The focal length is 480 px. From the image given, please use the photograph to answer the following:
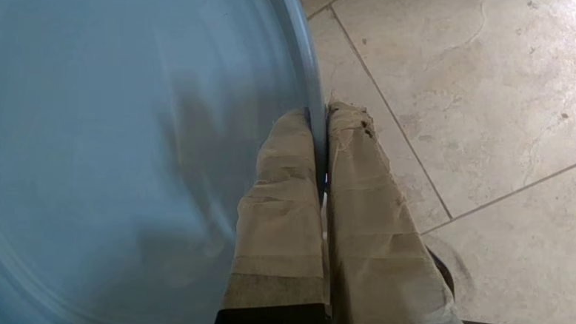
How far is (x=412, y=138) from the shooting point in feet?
2.059

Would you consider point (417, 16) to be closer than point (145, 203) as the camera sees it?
No

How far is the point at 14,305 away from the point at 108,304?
0.042 m

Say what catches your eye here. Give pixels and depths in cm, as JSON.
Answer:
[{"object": "tiled floor", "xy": [544, 62], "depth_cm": 56.3}]

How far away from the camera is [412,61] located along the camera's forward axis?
2.017ft

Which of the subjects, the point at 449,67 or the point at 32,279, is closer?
the point at 32,279

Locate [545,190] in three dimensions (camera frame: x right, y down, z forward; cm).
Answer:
(31.2, 3.4, 58.1)

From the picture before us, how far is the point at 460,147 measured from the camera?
1.997 ft

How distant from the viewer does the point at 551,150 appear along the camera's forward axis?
22.57 inches

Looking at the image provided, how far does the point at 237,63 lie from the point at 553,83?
1.730 feet

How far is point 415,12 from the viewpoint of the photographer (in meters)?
0.604

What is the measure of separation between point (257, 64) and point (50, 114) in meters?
0.093

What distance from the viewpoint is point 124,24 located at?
0.550 ft

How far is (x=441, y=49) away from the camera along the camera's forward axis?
0.601 m

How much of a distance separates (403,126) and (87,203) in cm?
50.0

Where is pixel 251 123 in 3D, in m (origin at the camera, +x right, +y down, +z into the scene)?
(-0.012, -0.013, 0.159)

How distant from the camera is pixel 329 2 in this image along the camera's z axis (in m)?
0.639

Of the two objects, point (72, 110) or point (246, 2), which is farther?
point (72, 110)
